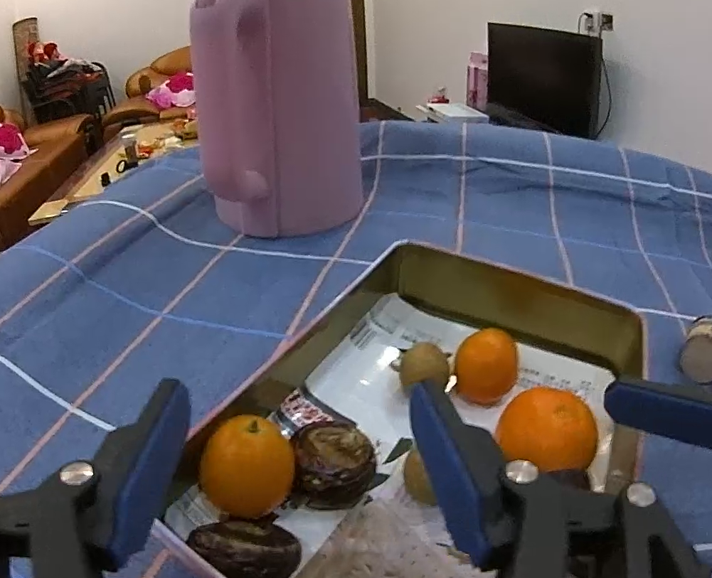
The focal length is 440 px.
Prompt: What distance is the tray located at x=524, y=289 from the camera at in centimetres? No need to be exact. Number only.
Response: 23

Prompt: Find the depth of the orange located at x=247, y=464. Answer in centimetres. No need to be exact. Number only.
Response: 14

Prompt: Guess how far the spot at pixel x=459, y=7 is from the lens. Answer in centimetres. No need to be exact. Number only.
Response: 230

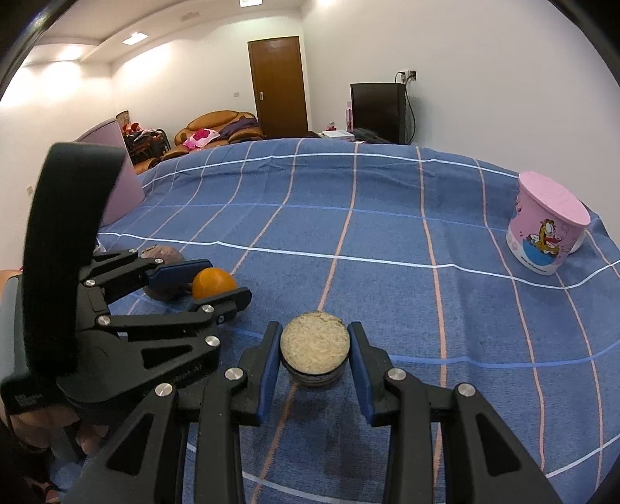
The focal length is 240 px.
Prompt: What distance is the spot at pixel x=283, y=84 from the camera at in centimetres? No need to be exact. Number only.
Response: 325

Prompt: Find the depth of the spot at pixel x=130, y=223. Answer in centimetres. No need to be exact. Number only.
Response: 34

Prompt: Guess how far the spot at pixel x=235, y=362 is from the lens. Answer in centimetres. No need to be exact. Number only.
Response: 15

